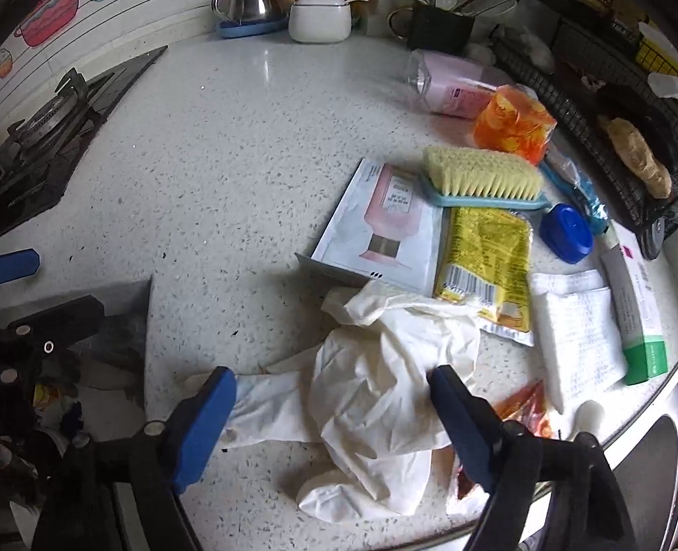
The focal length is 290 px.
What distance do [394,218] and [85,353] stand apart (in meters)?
0.181

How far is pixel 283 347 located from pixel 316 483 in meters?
0.057

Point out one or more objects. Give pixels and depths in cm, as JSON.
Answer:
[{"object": "yellow sachet", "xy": [488, 257], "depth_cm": 14.0}, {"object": "folded white wipe", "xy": [577, 328], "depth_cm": 12.7}, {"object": "speckled white kitchen counter", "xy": [219, 168], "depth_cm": 16.4}, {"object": "orange wrapper", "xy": [525, 408], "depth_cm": 10.6}, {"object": "scrubbing brush", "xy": [483, 177], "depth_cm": 15.0}, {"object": "crumpled cream disposable glove", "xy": [379, 384], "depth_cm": 9.5}]

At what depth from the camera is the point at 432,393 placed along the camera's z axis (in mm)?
96

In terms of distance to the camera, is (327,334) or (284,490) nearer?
(284,490)

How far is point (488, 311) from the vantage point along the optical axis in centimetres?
12.6

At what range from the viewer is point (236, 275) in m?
0.130

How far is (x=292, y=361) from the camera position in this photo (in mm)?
111

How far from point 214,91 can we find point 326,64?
125 mm

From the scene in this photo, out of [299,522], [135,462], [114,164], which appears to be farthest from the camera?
[114,164]

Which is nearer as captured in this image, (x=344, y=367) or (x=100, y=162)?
(x=344, y=367)

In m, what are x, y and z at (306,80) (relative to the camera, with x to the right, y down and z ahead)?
(-0.030, -0.187, 0.232)

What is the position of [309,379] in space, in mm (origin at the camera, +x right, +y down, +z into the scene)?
(-11, 40, 106)

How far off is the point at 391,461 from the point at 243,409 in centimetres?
5.9

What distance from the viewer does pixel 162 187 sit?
0.155 metres

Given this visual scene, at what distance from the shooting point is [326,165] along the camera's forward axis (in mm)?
170

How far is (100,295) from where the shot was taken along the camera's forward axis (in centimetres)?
11.8

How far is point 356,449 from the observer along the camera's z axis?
90 millimetres
